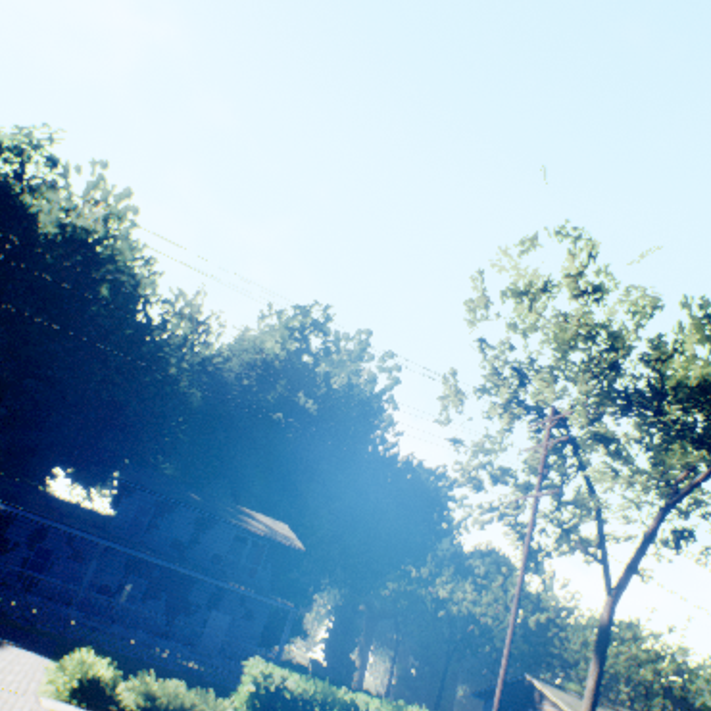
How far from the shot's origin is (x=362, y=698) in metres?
17.0

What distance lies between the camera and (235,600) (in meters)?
34.5

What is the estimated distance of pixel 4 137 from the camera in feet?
165

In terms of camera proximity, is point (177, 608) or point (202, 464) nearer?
point (177, 608)

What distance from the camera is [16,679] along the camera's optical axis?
15.8m

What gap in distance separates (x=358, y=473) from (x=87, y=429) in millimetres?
25724

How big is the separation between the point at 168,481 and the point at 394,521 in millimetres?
27688

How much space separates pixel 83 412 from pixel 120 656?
2275 cm

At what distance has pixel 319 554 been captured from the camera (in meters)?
61.9

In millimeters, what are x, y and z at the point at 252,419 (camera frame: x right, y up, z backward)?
(-10118, -6731, -60522)

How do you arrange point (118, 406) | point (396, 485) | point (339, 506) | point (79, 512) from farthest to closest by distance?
point (339, 506) → point (396, 485) → point (118, 406) → point (79, 512)

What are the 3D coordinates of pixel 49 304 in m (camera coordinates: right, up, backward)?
(-24.09, 3.67, -49.21)

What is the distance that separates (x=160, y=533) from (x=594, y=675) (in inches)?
926

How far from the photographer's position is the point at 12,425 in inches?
1889

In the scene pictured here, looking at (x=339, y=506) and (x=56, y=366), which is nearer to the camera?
(x=56, y=366)

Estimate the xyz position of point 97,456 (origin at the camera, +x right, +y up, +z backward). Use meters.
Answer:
(-21.58, -8.74, -51.06)

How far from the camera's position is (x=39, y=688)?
50.8ft

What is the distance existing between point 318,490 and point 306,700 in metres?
41.9

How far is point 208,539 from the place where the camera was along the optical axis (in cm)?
3513

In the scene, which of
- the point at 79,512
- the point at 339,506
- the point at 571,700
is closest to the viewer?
the point at 79,512

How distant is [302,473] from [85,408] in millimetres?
19093

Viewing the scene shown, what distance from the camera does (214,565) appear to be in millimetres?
34704

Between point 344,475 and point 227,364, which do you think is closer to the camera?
point 344,475
